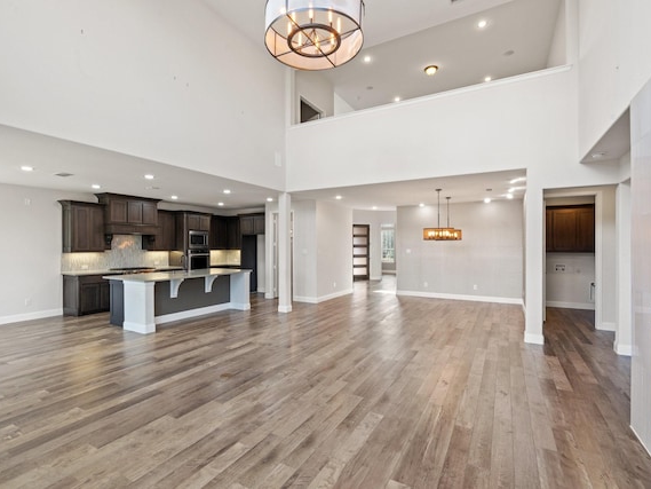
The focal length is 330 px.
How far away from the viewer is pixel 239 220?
10137 millimetres

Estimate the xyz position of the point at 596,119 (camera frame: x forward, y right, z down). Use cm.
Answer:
(365, 290, -134)

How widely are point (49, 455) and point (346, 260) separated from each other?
8.07 metres

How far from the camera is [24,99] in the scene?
3.19 m

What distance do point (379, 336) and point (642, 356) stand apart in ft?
10.4

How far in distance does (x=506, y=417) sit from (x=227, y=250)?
892cm

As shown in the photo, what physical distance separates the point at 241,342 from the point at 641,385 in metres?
4.23

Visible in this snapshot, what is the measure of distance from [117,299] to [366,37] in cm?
659

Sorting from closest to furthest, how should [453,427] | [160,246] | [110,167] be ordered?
1. [453,427]
2. [110,167]
3. [160,246]

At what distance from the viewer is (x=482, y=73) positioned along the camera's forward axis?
8025 mm

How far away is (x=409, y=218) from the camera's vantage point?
9424 mm

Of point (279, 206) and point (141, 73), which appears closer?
point (141, 73)

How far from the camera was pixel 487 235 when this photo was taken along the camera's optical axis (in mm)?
8400

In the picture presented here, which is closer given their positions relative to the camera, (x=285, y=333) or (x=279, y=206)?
(x=285, y=333)

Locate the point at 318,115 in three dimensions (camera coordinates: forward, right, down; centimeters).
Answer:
(851, -18, -329)

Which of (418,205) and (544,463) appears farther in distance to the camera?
(418,205)

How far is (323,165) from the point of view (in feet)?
22.0

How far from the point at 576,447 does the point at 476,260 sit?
6.52 m

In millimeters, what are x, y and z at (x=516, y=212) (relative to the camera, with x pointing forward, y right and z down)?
(8155, 4590, -772)

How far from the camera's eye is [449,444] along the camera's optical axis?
95.1 inches

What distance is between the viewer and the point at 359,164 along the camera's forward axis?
6.30 m

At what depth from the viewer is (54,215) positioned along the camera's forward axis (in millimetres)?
6782

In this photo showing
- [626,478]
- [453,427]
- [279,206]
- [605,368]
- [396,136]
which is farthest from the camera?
[279,206]
